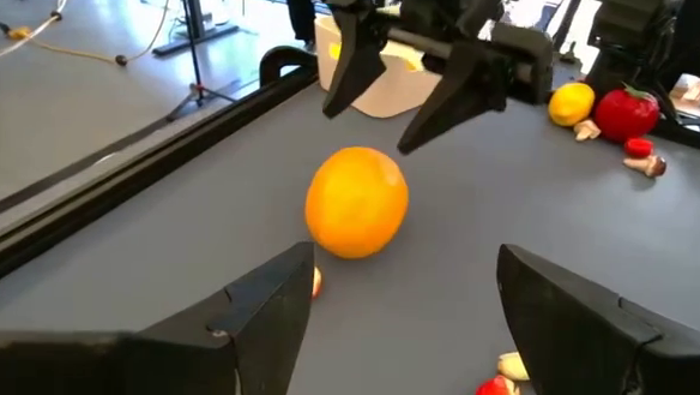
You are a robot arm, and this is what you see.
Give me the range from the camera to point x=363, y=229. about 25.8 cm
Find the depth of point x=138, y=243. about 29.3 cm
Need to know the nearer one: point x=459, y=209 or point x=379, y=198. point x=379, y=198
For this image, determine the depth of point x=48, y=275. about 26.5 cm
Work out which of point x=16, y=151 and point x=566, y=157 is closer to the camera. point x=566, y=157
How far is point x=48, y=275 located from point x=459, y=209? about 31.8 cm
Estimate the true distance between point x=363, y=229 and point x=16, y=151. about 205.8 cm
